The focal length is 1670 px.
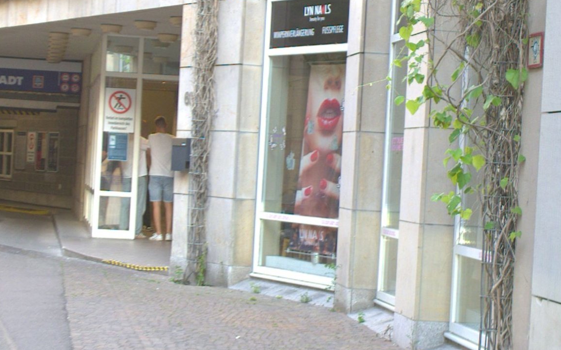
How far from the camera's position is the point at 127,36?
25.3 meters

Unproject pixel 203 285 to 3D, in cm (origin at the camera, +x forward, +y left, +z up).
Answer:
(1848, 85, -122)

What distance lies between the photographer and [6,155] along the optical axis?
39.8 m

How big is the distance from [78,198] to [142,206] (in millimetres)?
10816

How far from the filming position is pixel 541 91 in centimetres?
986

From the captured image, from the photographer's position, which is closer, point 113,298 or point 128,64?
point 113,298

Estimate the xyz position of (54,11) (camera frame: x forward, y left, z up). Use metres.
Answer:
(23.84, 3.23, 2.33)

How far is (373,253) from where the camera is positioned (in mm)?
15943

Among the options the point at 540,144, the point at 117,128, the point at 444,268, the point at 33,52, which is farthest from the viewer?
the point at 33,52

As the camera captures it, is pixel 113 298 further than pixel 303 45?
No

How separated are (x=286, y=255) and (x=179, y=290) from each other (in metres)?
1.51

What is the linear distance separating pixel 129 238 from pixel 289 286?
702 centimetres

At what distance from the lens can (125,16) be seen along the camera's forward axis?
22481 millimetres

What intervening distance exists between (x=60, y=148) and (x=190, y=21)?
15759 mm

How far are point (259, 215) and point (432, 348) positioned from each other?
19.7 feet

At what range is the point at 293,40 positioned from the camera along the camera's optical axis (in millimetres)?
18741

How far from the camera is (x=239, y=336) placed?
44.4ft

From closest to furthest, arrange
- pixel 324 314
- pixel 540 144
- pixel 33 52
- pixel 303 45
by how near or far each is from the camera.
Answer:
pixel 540 144 < pixel 324 314 < pixel 303 45 < pixel 33 52

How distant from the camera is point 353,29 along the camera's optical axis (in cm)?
1734

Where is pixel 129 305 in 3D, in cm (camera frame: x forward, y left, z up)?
(1573, 143, -123)

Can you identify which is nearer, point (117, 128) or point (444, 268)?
point (444, 268)

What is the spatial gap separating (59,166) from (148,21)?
1479 centimetres

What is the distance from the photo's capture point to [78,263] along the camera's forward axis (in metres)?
20.9
